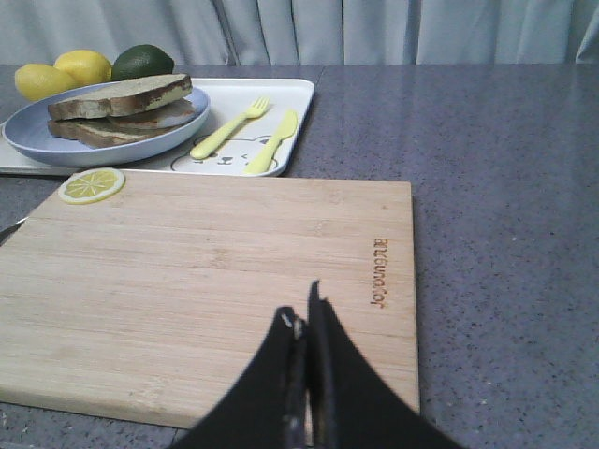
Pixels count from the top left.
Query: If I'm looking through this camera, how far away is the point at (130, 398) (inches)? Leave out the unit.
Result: 10.0
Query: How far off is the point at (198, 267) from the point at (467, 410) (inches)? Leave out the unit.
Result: 7.7
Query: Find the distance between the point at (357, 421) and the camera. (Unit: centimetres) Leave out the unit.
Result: 6.7
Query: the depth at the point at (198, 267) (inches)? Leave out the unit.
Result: 13.2
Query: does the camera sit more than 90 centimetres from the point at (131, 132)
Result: no
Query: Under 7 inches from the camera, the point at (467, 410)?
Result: no
